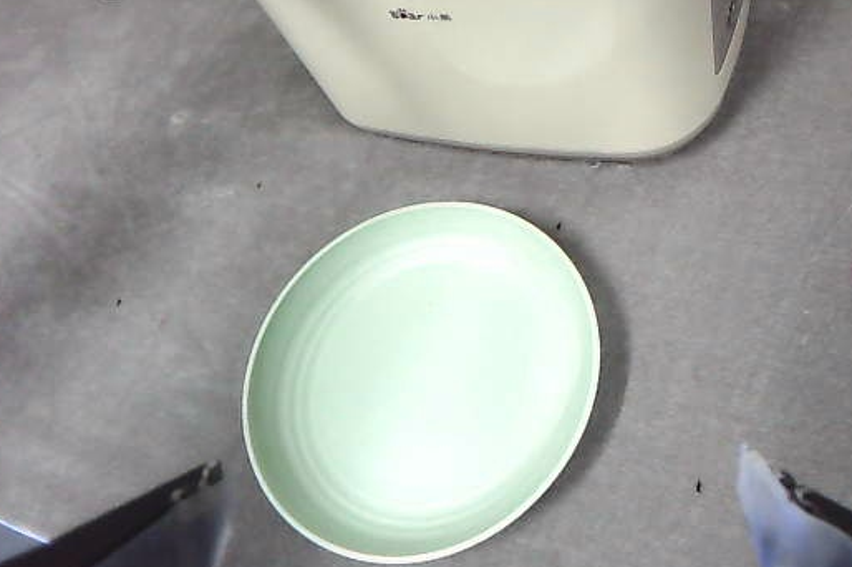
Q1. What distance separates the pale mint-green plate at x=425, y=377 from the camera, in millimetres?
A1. 411 mm

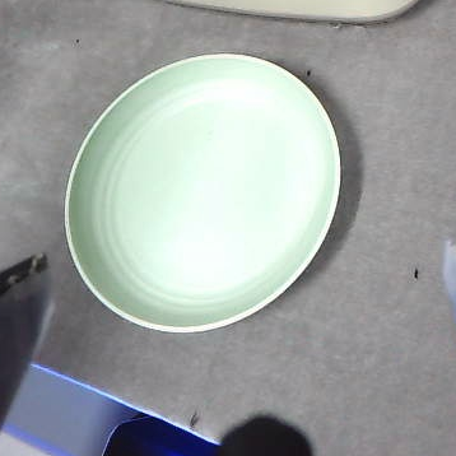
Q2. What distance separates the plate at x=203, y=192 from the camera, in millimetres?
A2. 410 mm

